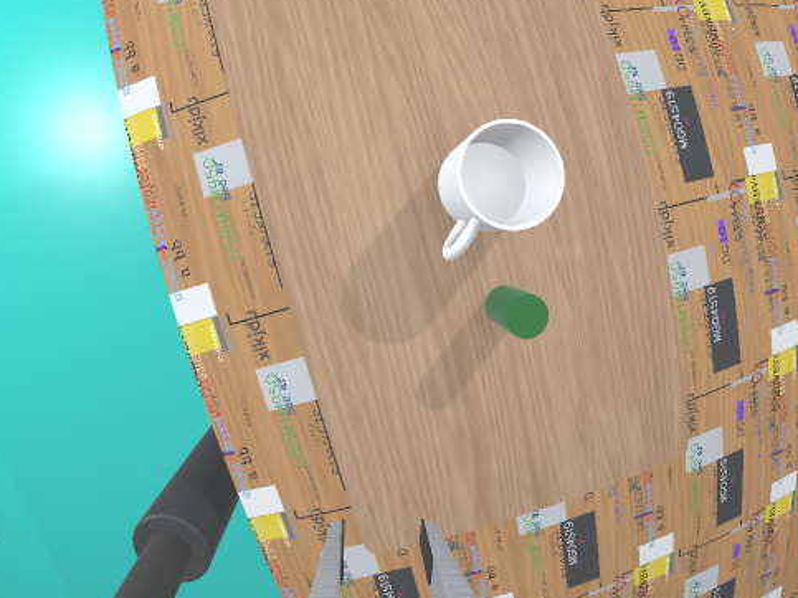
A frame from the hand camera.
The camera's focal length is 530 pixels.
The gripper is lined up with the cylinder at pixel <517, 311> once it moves 12.3 centimetres right and 2.0 centimetres up.
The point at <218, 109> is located 42.5 centimetres from the end effector's fingertips.
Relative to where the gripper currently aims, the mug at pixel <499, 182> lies 12.5 centimetres right and 12.8 centimetres up.
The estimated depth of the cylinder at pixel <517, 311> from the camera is 40.9 centimetres.
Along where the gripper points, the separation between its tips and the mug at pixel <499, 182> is 34.4 centimetres.
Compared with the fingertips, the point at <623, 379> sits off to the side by 26.7 centimetres right.
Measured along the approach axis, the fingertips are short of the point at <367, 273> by 34.9 centimetres.
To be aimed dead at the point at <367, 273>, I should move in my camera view up.
